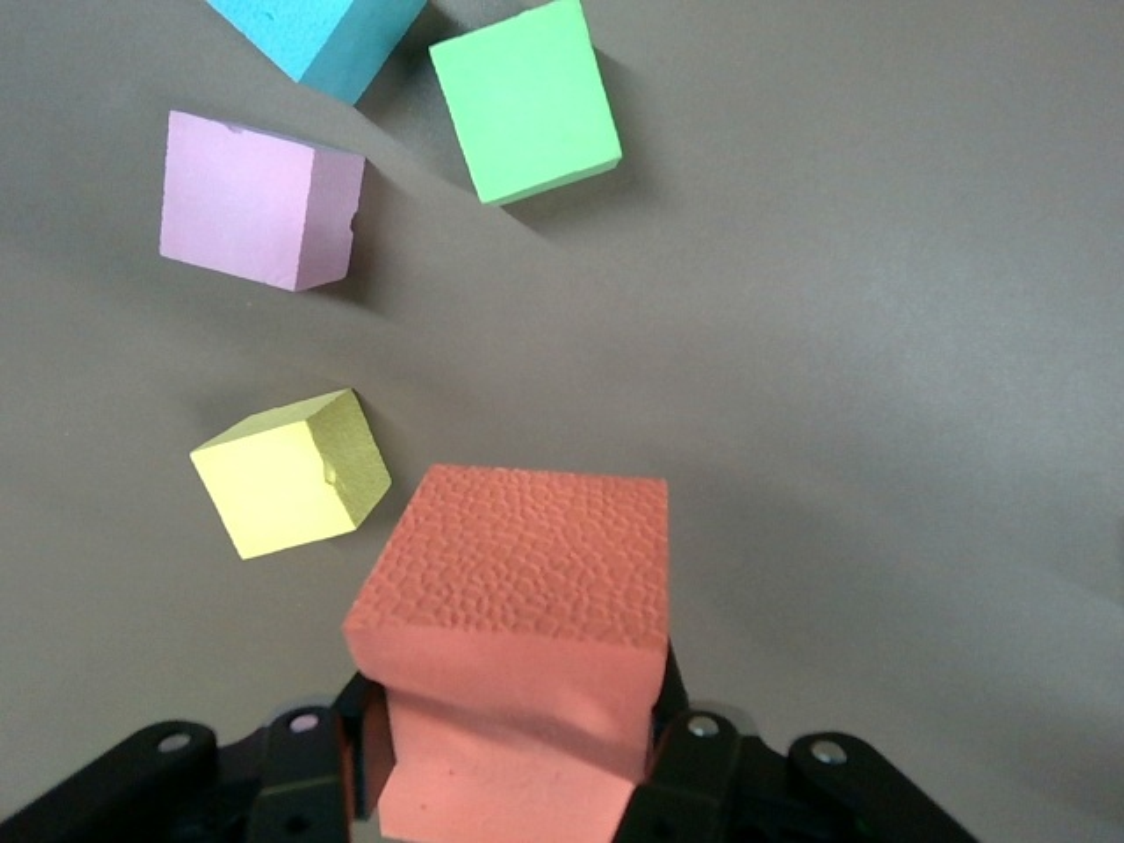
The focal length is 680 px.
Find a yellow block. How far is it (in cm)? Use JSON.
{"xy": [290, 473], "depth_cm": 31.9}
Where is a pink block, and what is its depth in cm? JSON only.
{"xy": [262, 199], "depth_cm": 28.1}
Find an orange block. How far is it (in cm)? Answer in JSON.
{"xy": [520, 589], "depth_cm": 12.4}
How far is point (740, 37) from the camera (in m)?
0.303
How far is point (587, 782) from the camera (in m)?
0.129
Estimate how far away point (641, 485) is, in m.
0.155
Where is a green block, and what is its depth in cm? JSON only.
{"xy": [525, 99], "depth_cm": 26.2}
